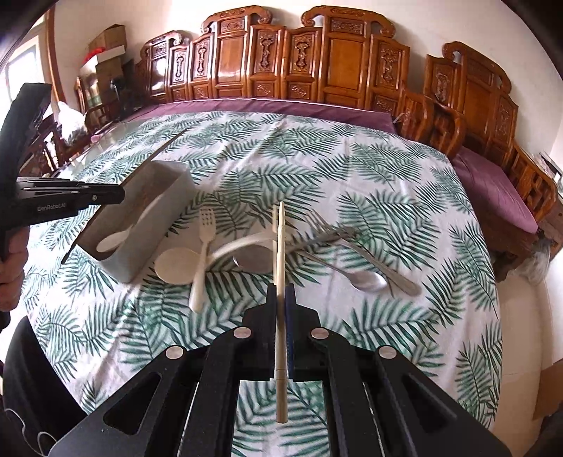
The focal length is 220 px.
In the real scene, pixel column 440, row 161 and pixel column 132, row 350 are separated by seventy-three centimetres, point to point.
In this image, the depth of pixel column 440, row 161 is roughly forty-four centimetres.
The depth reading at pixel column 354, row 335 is twenty centimetres.
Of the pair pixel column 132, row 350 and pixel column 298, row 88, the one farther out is pixel column 298, row 88.
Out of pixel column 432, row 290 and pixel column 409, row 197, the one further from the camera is pixel column 409, row 197.
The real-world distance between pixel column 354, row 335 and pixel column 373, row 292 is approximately six centimetres.
